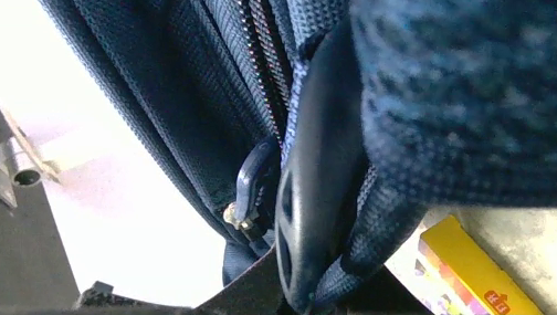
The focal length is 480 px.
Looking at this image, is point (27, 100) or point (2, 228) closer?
point (2, 228)

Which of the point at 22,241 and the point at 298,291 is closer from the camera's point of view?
the point at 298,291

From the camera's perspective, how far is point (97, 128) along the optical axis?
2.131 feet

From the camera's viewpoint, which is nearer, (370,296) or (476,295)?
(370,296)

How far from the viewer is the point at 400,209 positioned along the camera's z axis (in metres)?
0.07

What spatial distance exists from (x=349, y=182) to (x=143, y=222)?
32.00 inches

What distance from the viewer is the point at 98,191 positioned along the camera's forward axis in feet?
2.77

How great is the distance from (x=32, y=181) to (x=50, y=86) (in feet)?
1.10

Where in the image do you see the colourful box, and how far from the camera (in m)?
(471,271), 0.190 m

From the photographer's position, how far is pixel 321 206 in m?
0.07

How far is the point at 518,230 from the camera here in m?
0.17

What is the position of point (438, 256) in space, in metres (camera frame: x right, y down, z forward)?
(0.069, 0.043, 0.200)

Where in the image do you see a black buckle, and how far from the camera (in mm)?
(309, 198), 75 mm

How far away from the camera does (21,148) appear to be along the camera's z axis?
2.072 feet

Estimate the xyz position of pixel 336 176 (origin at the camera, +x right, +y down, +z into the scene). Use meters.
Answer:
(0.009, 0.003, 0.073)

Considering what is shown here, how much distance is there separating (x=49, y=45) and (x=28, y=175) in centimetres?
36.8

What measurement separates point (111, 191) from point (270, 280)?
2.637ft

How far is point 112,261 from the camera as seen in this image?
0.82m

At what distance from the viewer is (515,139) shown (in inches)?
2.02
